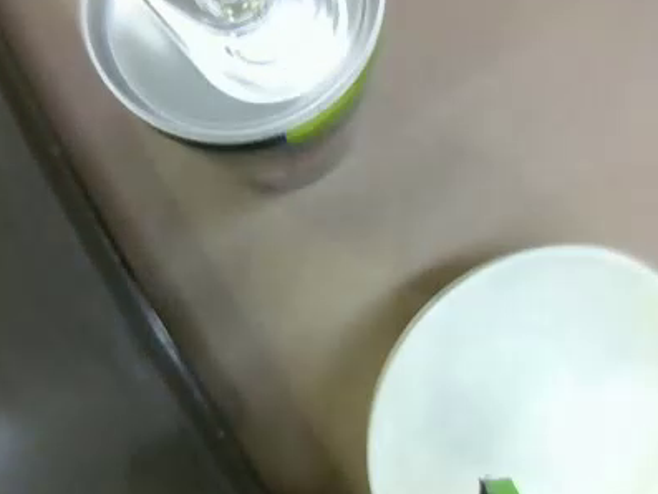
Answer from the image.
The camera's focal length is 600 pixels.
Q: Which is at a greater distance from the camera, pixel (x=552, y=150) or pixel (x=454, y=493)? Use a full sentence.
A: Looking at pixel (x=552, y=150) and pixel (x=454, y=493), the one further back is pixel (x=552, y=150).
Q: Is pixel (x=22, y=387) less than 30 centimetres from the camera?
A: Yep.
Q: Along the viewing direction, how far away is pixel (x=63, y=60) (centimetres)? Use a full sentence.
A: The image puts pixel (x=63, y=60) at a depth of 18.5 centimetres.
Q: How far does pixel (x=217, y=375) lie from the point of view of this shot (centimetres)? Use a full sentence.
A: The image puts pixel (x=217, y=375) at a depth of 19.3 centimetres.
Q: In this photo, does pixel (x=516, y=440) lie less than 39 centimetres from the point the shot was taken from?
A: Yep.
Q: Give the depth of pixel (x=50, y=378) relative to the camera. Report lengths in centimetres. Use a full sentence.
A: The camera sees pixel (x=50, y=378) at a depth of 18.5 centimetres.
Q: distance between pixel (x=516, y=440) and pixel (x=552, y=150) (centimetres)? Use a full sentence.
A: Between pixel (x=516, y=440) and pixel (x=552, y=150), the distance is 10.3 centimetres.
